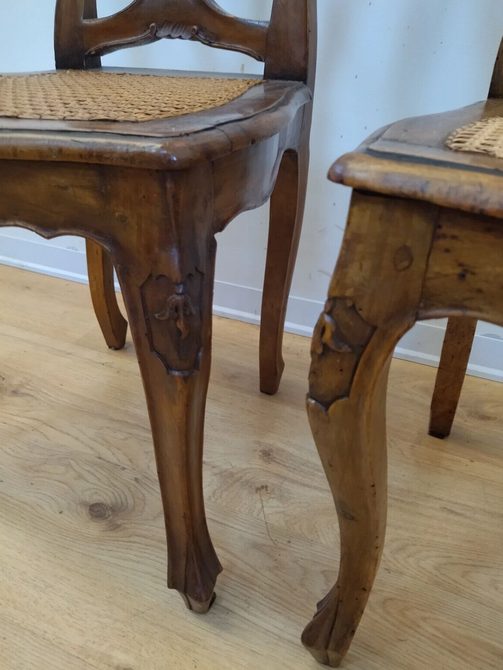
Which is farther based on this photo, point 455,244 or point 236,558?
point 236,558

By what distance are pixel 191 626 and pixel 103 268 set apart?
26.9 inches

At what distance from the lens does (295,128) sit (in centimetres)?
75

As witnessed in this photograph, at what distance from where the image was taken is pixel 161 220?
0.44 metres

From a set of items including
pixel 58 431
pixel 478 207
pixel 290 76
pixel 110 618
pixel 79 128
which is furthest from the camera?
pixel 58 431

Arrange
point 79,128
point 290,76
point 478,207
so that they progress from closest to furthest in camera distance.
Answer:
point 478,207 → point 79,128 → point 290,76

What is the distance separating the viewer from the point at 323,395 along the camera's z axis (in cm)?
42

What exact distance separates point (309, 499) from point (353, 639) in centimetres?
22

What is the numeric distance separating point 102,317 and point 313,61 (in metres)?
0.65

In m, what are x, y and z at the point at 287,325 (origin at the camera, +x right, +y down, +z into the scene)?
(0.08, -0.02, 1.27)

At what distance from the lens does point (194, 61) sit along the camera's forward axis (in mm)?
1111

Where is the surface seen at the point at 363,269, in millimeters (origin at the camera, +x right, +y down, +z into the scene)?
(76, -44, 364)

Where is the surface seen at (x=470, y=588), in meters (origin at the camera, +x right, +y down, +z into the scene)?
(0.29, 0.33, 0.70)

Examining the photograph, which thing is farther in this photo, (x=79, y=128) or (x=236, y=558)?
(x=236, y=558)

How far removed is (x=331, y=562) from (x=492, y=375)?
589 mm

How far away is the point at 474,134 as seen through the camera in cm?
41

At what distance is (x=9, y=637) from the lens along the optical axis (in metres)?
0.63

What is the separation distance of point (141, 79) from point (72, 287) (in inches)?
31.4

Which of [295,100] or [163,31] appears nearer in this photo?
[295,100]

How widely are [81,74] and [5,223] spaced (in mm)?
454

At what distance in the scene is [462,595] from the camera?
27.1 inches

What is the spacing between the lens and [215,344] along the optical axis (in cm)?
124

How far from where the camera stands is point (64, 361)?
3.78ft
